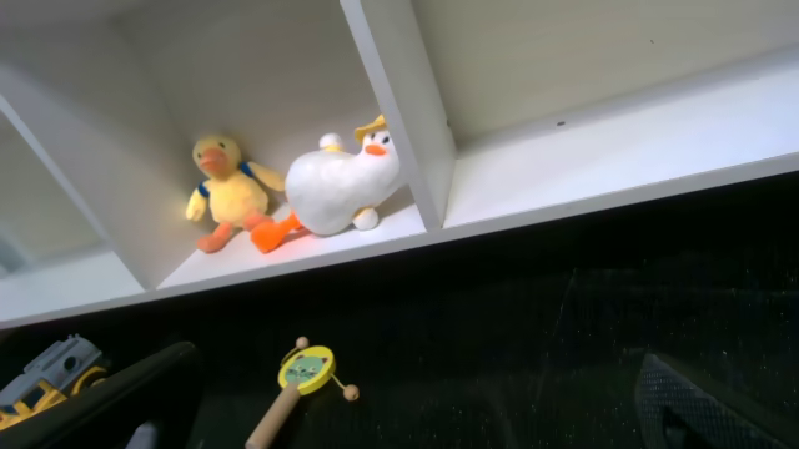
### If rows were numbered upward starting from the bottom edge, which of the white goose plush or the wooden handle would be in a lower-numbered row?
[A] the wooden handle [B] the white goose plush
A

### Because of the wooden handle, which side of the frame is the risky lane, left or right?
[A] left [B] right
A

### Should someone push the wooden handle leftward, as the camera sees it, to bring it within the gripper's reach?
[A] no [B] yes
A

